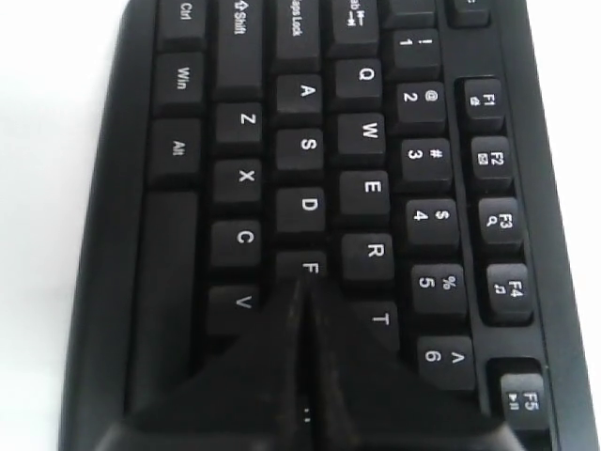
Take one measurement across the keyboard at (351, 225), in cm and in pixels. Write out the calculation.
Real size ~ 14.1 cm
Edge pixels: (86, 225), (561, 225)
Size in pixels = 561 - 86 = 475 px
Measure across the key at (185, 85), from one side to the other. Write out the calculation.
Real size ~ 1.6 cm
Edge pixels: (154, 85), (203, 85)
Size in pixels = 203 - 154 = 49 px
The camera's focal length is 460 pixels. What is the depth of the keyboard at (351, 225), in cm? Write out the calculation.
Depth = focal length * real size / size in pixels = 460 * 14.1 / 475 = 13.7 cm
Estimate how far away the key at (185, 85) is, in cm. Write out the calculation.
Depth = focal length * real size / size in pixels = 460 * 1.6 / 49 = 15.0 cm
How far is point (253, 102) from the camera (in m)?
0.145
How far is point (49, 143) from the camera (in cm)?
16.4
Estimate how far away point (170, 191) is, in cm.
14.0
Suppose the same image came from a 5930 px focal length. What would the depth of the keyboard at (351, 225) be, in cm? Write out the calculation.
Depth = focal length * real size / size in pixels = 5930 * 14.1 / 475 = 176.0 cm
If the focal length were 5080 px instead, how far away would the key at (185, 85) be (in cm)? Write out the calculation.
Depth = focal length * real size / size in pixels = 5080 * 1.6 / 49 = 165.9 cm
